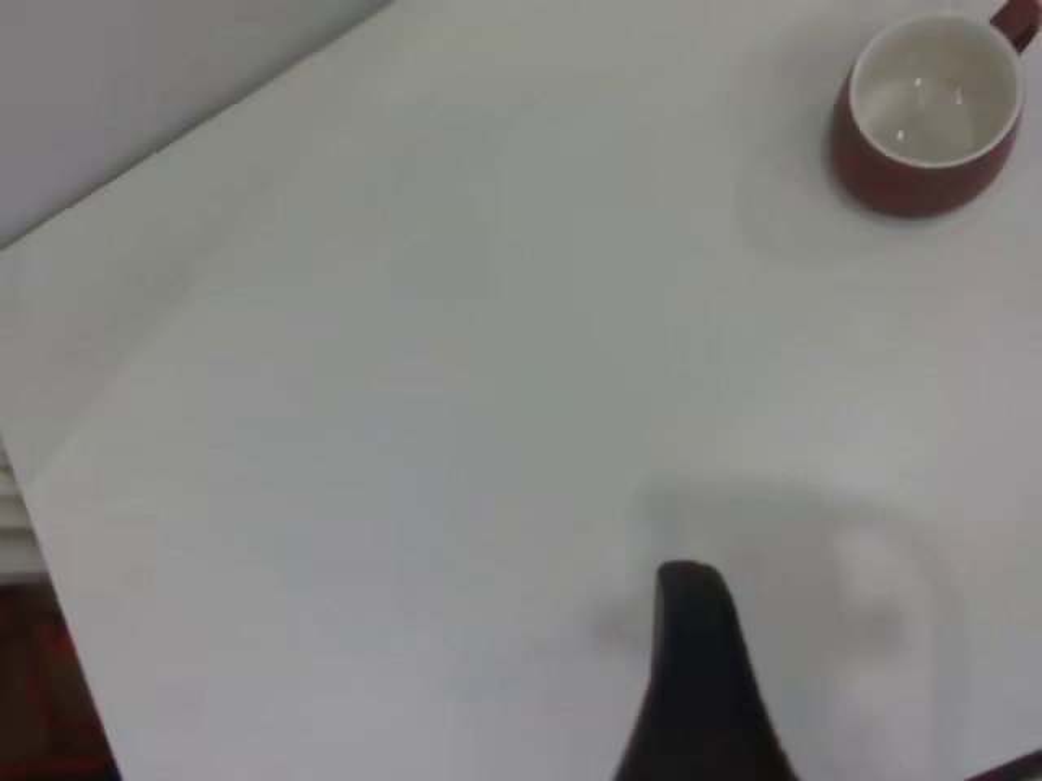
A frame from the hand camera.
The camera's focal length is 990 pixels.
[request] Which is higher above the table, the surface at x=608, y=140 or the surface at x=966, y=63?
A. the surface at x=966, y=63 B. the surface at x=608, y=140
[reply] A. the surface at x=966, y=63
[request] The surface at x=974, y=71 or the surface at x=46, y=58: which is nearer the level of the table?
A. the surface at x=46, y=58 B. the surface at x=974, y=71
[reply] B. the surface at x=974, y=71
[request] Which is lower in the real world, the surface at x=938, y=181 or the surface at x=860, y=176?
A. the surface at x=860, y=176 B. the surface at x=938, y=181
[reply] A. the surface at x=860, y=176
